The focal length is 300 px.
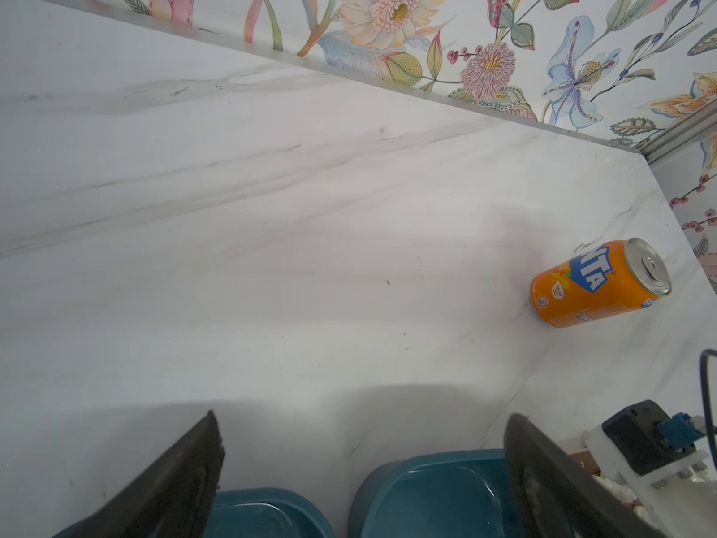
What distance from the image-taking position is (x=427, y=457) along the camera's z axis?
0.207 m

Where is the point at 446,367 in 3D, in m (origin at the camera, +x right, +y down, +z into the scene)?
(0.089, 0.093, 0.306)

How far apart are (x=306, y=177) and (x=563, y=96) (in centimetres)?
52.3

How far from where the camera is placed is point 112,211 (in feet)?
0.863

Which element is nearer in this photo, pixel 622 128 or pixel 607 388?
pixel 607 388

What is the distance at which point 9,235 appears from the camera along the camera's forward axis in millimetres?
235

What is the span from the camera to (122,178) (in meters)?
0.276

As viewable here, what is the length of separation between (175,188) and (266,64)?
0.668ft

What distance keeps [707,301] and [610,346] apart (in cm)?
27.6

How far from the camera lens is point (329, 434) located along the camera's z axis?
253 millimetres

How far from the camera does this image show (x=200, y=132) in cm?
31.6

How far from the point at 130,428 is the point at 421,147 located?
1.340 feet

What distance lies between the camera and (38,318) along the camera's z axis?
0.223 meters

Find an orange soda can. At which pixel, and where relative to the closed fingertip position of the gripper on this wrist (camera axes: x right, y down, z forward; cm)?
(599, 281), offset (23.4, -3.7, 19.4)

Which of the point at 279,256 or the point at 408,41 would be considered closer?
the point at 279,256

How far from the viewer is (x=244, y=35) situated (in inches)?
15.82

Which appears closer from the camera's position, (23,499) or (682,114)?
(23,499)

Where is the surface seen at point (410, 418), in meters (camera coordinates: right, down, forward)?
(0.048, 0.127, 0.278)
